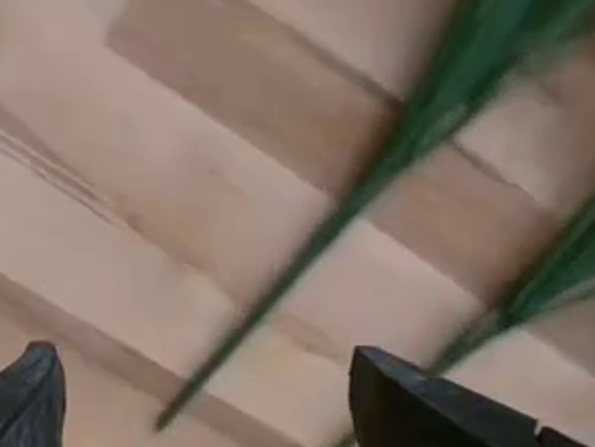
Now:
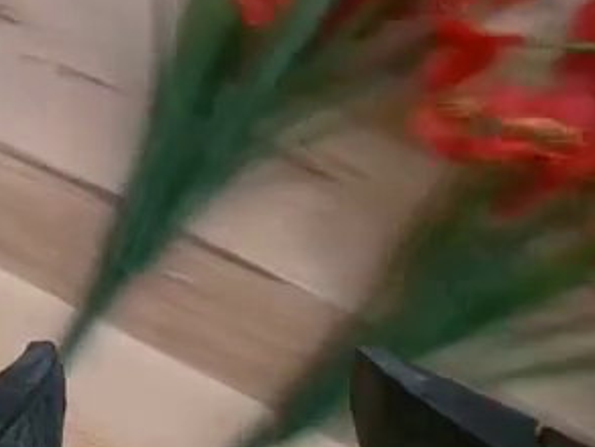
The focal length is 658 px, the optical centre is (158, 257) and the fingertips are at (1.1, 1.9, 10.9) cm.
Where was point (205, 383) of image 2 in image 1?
[435, 280]
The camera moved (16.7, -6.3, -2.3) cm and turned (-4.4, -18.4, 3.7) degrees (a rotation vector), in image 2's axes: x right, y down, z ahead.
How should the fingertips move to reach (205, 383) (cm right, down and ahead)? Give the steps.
Match in image 1: (435, 280)
Lens distortion: small
With the camera's turn undone = (435, 280) rotated by (4.4, 18.4, -3.7) degrees = (735, 199)
Parallax in x = 735 - 205 = 530 px
Pixels from centre = 735 - 158 = 577 px
Depth = (focal length * move right - pixels from centre * move ahead) / parallax = (658 * 16.7 - 577 * (-2.3)) / 530 = (10988.6 - (-1327.1)) / 530 = 12315.7 / 530 = 23.2 cm
Right of the camera = (x - centre x) * depth / focal length = (205 - 158) * 23.2 / 658 = 1.7 cm
Down from the camera = (y - centre y) * depth / focal length = (383 - 257) * 23.2 / 658 = 4.4 cm
Offset = (right, down, depth) - fingertips = (1.7, 4.4, 23.2) - (1.1, 1.9, 10.9) = (0.6, 2.5, 12.3) cm
Would closing now pinch that exact spot? no
